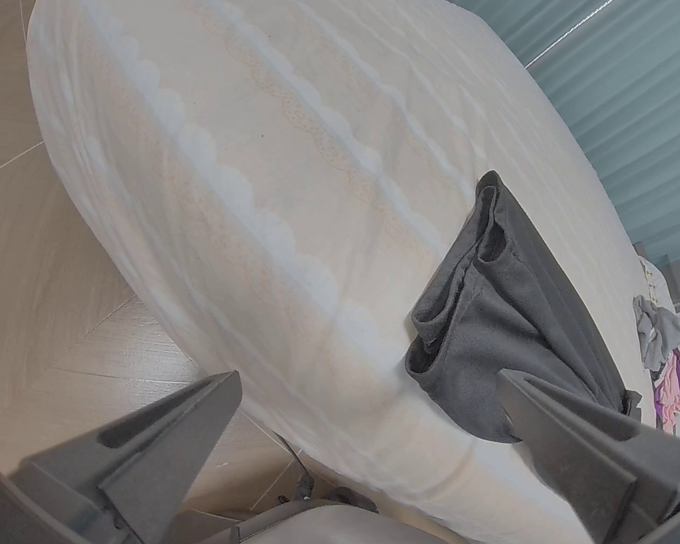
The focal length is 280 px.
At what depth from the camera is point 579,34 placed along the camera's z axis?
30.21 inches

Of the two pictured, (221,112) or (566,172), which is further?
(566,172)

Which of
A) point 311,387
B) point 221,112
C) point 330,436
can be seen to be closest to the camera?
point 221,112

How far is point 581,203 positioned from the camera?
443 mm

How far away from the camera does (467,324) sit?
0.487 feet

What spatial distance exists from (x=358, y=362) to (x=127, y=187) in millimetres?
165

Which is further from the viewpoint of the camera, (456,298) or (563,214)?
(563,214)

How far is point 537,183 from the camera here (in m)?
0.315

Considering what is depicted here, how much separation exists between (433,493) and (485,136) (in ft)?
1.143

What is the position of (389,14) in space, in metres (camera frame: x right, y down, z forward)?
(0.056, -0.329, 0.266)

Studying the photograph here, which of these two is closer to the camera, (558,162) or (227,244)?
(227,244)

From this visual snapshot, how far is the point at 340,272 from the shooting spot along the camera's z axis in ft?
0.445

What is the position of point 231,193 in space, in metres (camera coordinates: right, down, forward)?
(-0.052, -0.036, 0.126)

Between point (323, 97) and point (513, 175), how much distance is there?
0.244 meters

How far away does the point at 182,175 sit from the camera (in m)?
0.123

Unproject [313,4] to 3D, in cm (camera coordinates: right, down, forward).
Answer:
(-3.2, -24.2, 18.8)

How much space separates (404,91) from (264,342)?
22.3 cm

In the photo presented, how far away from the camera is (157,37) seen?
0.115 m

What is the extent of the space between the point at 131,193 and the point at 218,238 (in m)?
0.075

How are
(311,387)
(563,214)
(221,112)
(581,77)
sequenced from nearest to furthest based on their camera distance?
(221,112)
(311,387)
(563,214)
(581,77)

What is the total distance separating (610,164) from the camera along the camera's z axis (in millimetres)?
1057

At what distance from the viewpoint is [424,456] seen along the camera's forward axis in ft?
0.499

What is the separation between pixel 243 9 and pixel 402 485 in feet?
1.206
